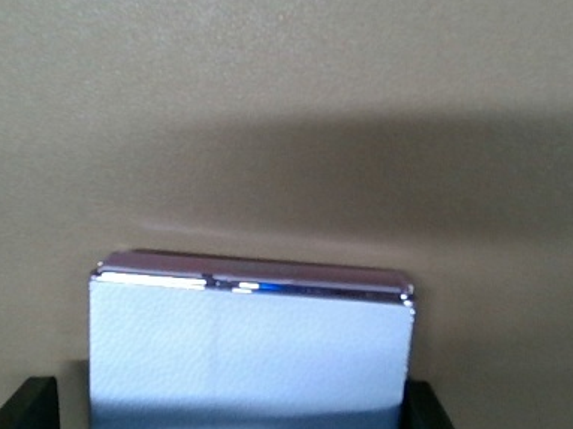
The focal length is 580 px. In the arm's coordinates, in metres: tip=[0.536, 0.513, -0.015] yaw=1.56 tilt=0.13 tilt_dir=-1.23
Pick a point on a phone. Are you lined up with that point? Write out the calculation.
Phone: at (250, 405)
Where the gripper would land: (234, 395)
Error right in the picture ≈ 0.010 m
Error up in the picture ≈ 0.014 m
Picture right, in the arm's axes = (cos(yaw), sin(yaw)) = (cos(1.56), sin(1.56)) = (0.011, 1.000)
Picture up, in the arm's axes = (-sin(yaw), cos(yaw)) = (-1.000, 0.011)
Move = error right × picture right + error up × picture up = 0.010 × (0.011, 1.000) + 0.014 × (-1.000, 0.011) = (-0.014, 0.010) m
New position = tip + move = (0.536, 0.513) + (-0.014, 0.010) = (0.522, 0.523) m
Length of the move = √((-0.014)² + 0.010²) = 0.017 m
Lined up (within 0.02 m)? 0.017 < 0.02, so yes
